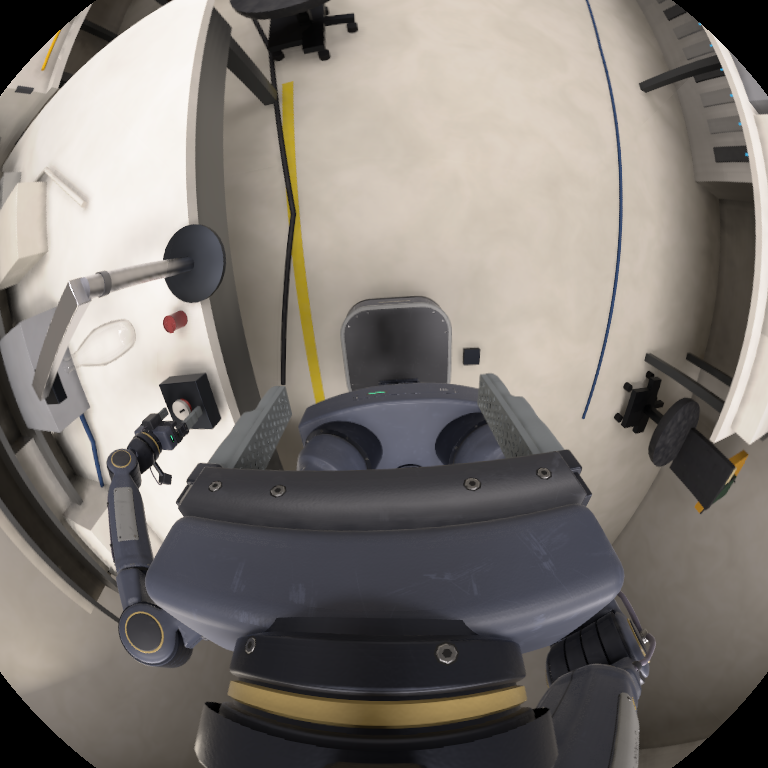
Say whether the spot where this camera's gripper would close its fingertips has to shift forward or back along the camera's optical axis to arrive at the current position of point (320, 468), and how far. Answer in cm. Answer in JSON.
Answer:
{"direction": "forward", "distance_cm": 32.4}

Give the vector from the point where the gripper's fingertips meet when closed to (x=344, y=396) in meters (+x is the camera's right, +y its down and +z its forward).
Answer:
(-0.084, 0.021, 0.454)

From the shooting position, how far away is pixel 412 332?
3.934 ft

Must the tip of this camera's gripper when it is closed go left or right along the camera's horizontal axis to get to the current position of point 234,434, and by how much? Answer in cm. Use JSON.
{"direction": "left", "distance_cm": 6.6}

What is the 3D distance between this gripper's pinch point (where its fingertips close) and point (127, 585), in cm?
44.2

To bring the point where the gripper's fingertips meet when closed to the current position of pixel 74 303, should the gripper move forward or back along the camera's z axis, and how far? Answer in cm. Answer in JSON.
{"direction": "forward", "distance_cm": 5.8}

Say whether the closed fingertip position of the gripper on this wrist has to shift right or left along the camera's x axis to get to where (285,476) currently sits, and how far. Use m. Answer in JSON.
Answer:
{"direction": "left", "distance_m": 0.027}

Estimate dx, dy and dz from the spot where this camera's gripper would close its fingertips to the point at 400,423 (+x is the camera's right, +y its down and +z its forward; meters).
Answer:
(0.034, 0.073, 0.415)

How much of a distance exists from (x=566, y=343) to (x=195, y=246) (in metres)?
1.780

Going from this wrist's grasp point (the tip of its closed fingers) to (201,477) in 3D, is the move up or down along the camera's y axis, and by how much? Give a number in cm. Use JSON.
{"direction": "down", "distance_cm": 2.2}

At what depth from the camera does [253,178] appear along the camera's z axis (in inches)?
42.79

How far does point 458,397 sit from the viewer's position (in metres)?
0.567

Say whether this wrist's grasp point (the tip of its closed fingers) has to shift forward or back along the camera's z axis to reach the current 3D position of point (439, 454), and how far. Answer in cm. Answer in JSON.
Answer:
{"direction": "forward", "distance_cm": 42.6}

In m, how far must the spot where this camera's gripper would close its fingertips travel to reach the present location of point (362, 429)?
0.421

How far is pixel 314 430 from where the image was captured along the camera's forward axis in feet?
1.868

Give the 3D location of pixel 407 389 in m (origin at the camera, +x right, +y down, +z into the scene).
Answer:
(0.048, 0.011, 0.594)

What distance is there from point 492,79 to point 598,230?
3.348ft

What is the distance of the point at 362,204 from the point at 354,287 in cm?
41.4

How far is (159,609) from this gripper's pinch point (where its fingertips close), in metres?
0.409

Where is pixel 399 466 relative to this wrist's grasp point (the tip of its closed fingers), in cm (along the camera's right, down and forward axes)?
(3.5, 17.8, 46.5)
